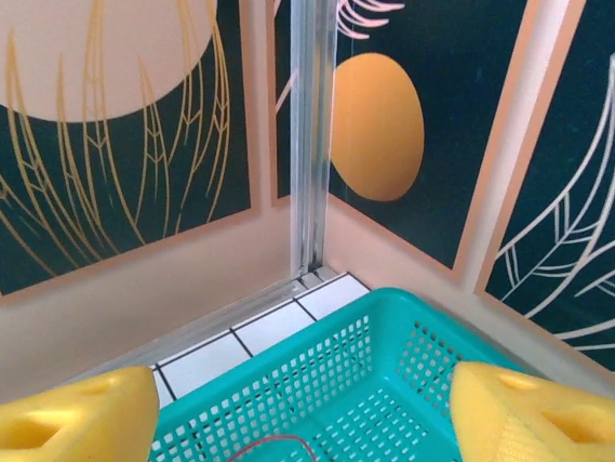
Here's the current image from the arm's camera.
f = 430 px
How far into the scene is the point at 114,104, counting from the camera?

420 millimeters

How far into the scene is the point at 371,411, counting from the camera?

460 millimeters

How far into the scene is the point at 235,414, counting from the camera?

383 millimeters

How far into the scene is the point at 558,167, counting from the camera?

356 millimeters

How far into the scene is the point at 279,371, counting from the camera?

400 millimeters

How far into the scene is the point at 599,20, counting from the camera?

300 millimeters

